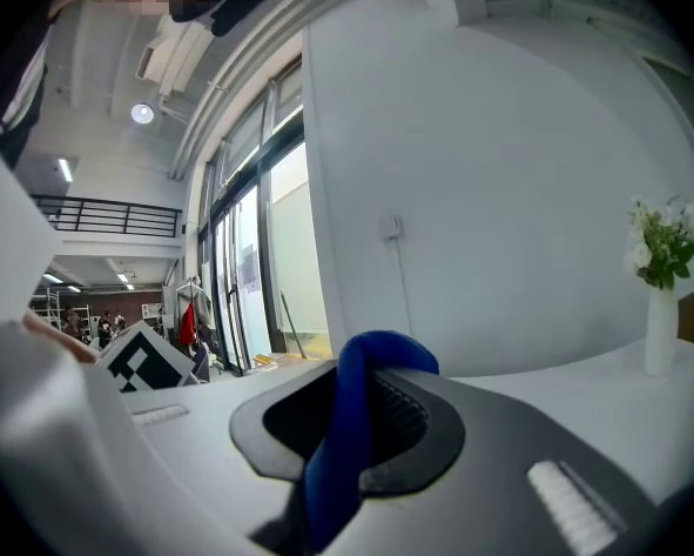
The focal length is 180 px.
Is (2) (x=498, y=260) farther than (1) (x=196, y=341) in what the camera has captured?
No

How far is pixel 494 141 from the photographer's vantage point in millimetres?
395

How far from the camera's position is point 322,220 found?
789mm

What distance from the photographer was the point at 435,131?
50.3 centimetres

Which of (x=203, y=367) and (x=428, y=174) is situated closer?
(x=428, y=174)

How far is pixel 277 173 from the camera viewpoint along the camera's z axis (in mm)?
1517

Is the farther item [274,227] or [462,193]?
[274,227]

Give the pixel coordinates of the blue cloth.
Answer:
(372,359)

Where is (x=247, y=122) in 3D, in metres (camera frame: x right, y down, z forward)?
(-1.741, -2.653, 2.249)

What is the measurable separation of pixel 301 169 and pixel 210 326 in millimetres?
2667

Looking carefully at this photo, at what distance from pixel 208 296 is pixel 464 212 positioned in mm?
3355

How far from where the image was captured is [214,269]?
239.0cm

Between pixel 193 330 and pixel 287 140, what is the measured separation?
2.626m

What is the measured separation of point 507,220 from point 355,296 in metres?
0.605

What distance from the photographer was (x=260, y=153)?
1.524m

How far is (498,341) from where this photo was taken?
43.9 centimetres

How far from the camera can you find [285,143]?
4.484 ft

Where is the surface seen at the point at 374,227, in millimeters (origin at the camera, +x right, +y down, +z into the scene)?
(104, -196, 670)
